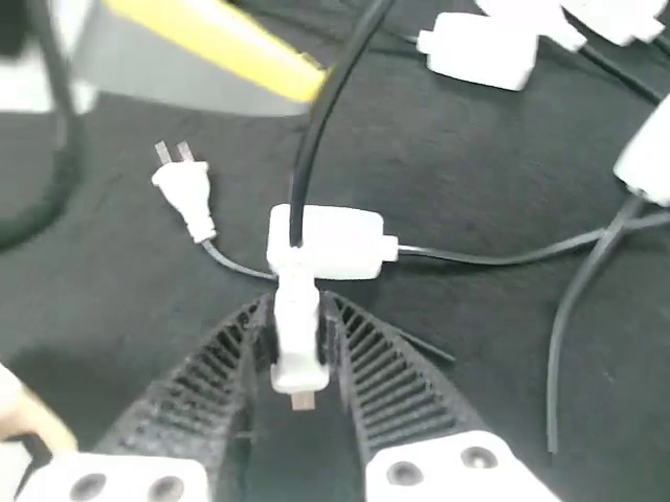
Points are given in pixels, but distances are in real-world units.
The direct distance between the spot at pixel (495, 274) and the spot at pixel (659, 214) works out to 9 cm.
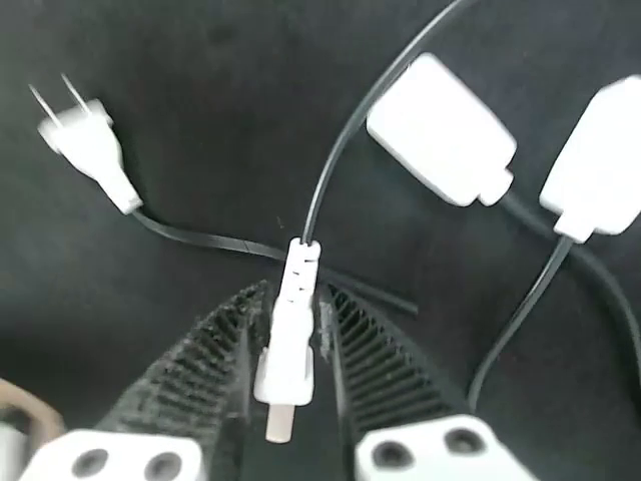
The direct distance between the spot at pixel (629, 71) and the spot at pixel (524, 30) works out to 4 cm.
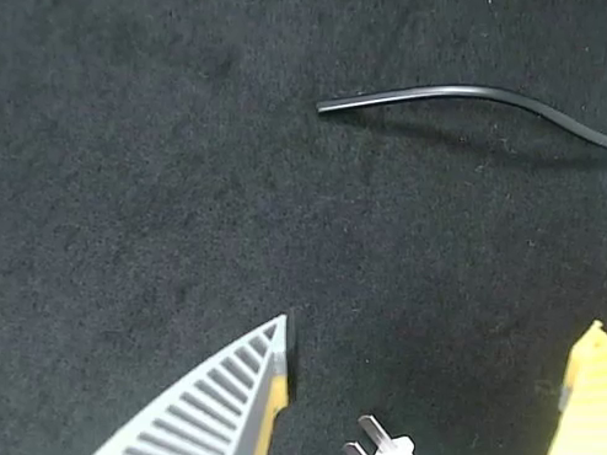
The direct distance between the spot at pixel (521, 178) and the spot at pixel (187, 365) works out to 14 cm.
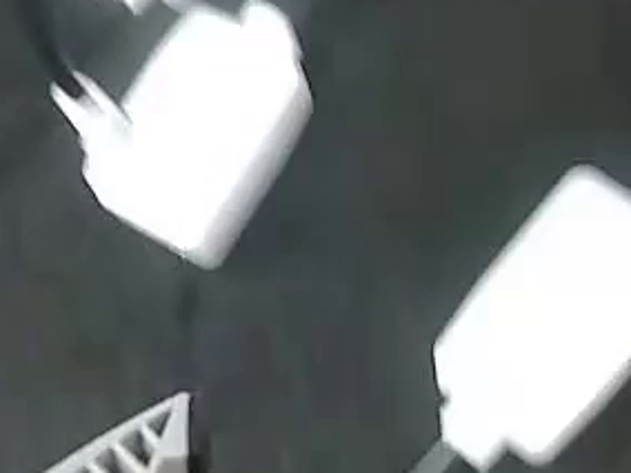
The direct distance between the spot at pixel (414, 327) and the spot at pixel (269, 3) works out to 8 cm.
